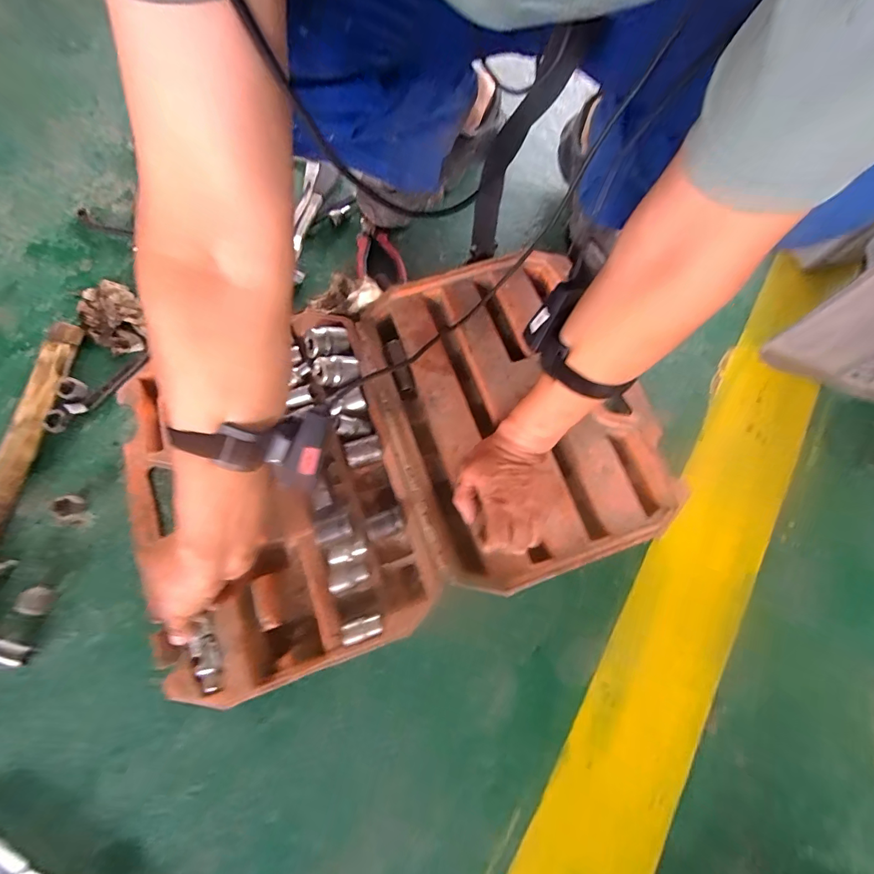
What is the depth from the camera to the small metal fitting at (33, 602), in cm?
44.4
